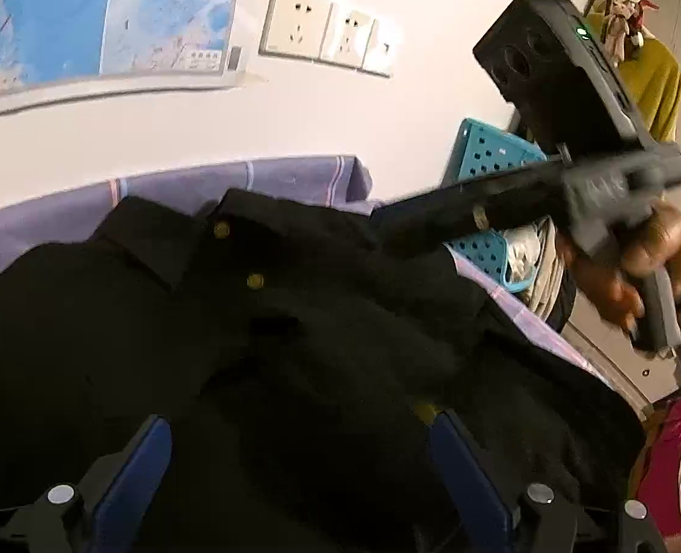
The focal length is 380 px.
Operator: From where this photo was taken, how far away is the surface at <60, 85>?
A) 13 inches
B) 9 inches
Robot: B) 9 inches
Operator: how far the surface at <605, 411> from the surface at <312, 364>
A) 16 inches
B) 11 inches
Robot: B) 11 inches
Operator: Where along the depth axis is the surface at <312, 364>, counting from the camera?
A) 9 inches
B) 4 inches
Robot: A) 9 inches
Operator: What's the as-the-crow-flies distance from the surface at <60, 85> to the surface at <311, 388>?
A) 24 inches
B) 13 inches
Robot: B) 13 inches
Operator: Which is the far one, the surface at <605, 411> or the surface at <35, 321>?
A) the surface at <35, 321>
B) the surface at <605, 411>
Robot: B) the surface at <605, 411>
